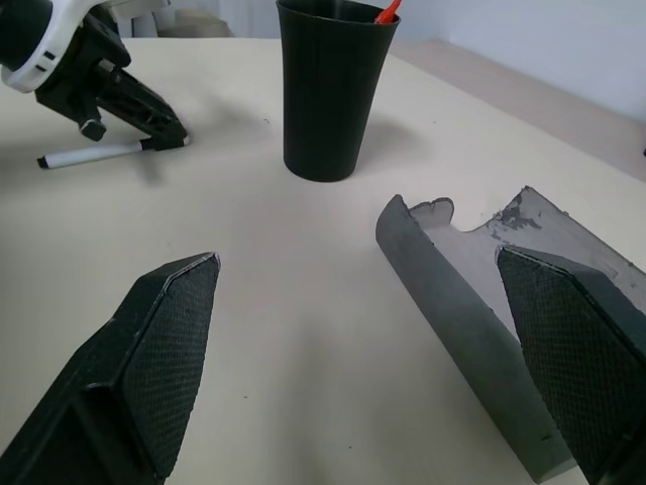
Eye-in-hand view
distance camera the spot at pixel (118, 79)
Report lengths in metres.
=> 0.257 metres.
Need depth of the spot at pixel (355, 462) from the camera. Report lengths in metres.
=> It's 0.149 metres away.
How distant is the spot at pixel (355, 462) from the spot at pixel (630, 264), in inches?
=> I'd say 8.5 inches.
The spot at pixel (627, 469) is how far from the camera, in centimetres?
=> 6.2 centimetres or so.
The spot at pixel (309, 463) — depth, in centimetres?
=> 14.7 centimetres, roughly.
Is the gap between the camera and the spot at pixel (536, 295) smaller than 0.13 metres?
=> yes
